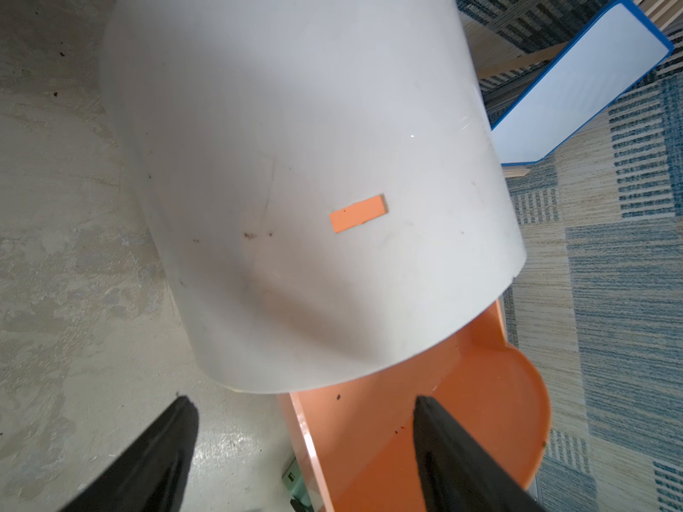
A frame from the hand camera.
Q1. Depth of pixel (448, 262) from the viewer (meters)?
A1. 0.124 meters, roughly.

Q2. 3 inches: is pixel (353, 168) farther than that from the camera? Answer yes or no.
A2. yes

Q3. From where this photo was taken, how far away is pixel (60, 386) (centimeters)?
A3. Pixel (60, 386) sits about 21.5 centimeters away.

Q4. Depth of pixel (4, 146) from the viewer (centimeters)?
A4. That's 19.8 centimeters.

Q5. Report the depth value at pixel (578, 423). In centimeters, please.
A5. Looks like 66.6 centimeters.

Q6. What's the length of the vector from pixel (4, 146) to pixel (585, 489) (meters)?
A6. 1.048 meters or so.

